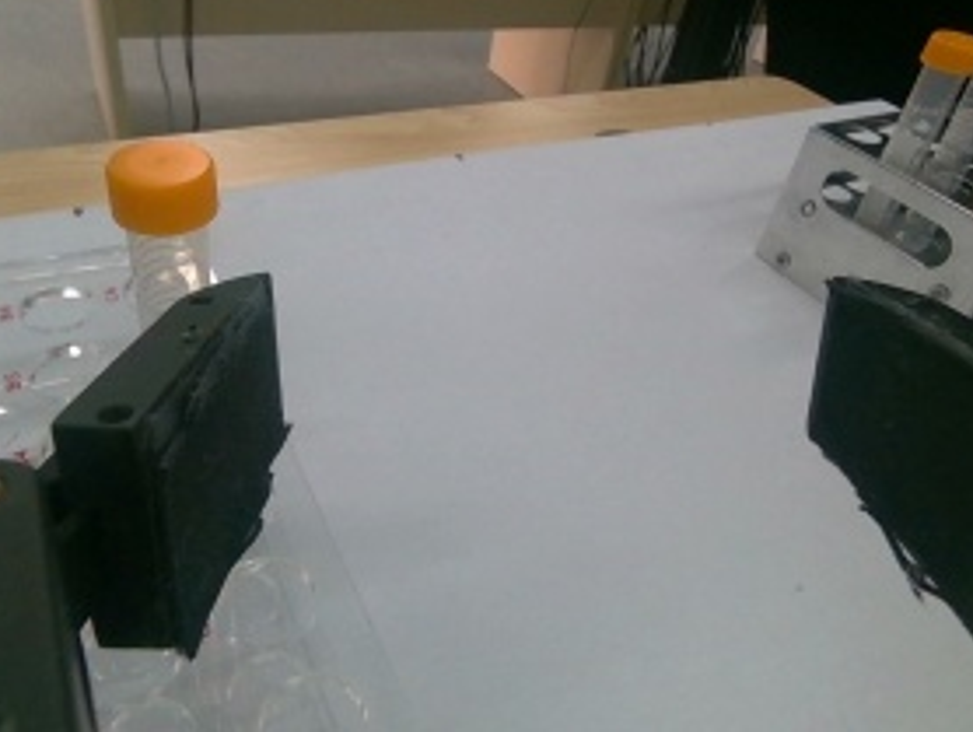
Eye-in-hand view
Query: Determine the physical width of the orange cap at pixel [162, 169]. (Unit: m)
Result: 0.020 metres.
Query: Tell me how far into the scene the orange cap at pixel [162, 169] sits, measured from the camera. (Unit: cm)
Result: 15.0 centimetres.
